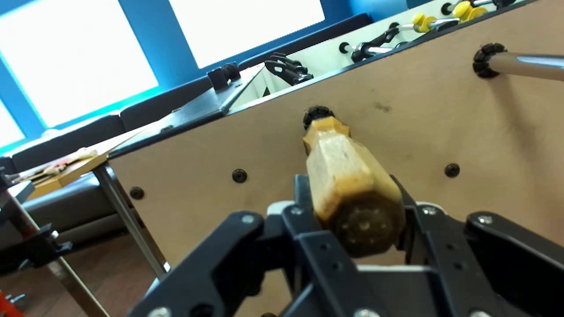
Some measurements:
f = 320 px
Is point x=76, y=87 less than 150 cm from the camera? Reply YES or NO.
NO

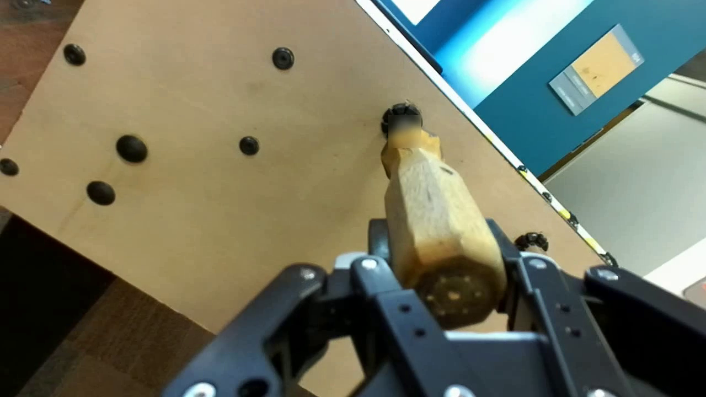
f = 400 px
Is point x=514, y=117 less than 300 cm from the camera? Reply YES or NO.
YES

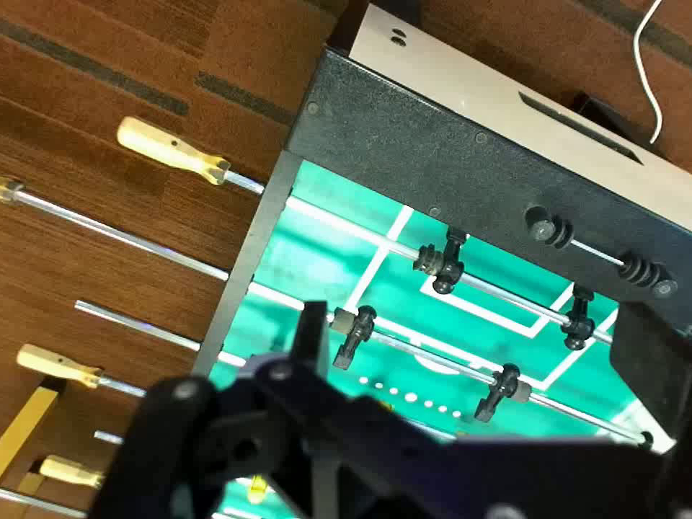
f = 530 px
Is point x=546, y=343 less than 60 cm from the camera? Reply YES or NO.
NO

